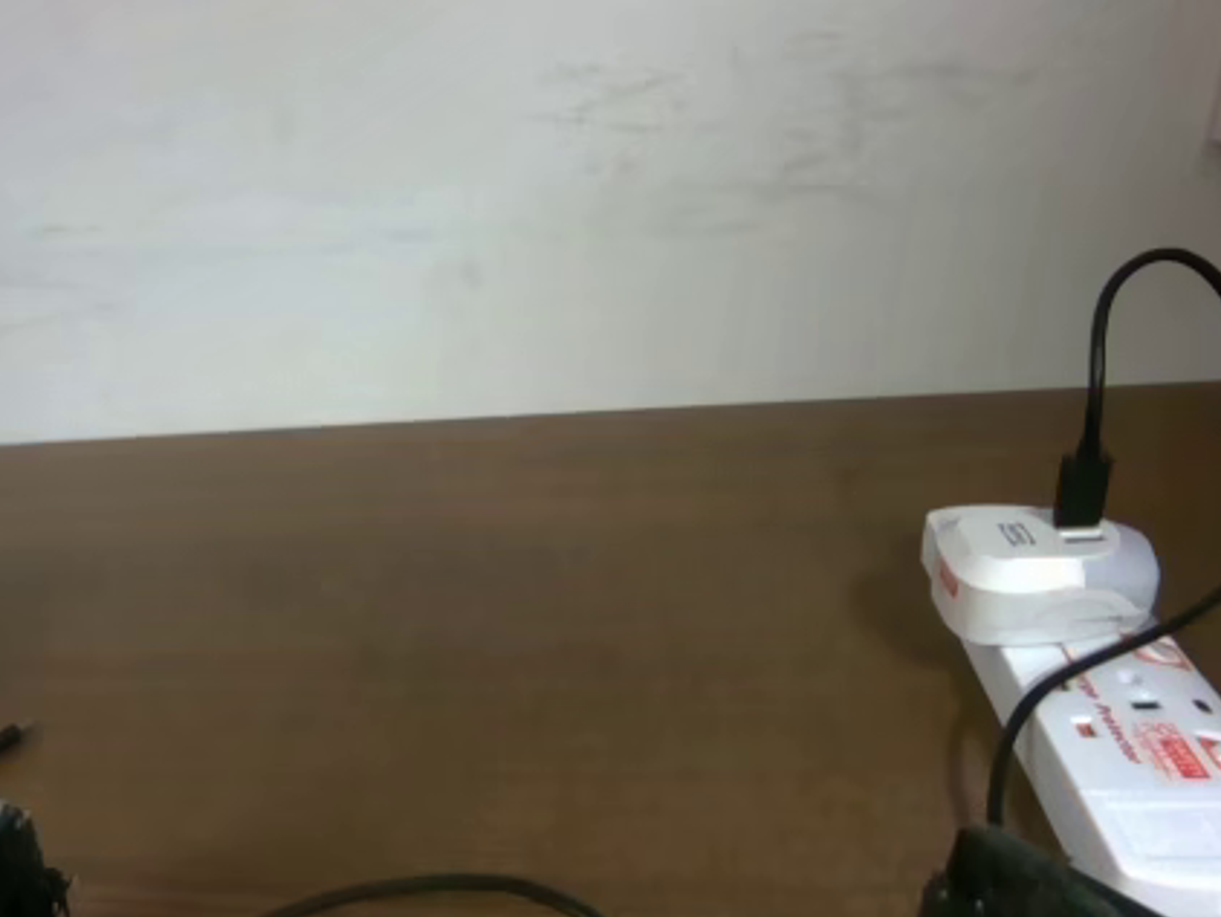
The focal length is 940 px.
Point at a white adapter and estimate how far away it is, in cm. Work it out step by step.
Position in the image: (1037, 582)
Opposite edges: (1041, 510), (1041, 643)
Span in the image = 643 - 510 = 133 px
Real span ≈ 5.0 cm
Distance from the camera = focal length · real span / span in the image = 940 · 5.0 / 133 = 35.3 cm
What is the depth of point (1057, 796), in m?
0.290
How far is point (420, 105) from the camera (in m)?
0.547
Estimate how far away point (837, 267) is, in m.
0.571
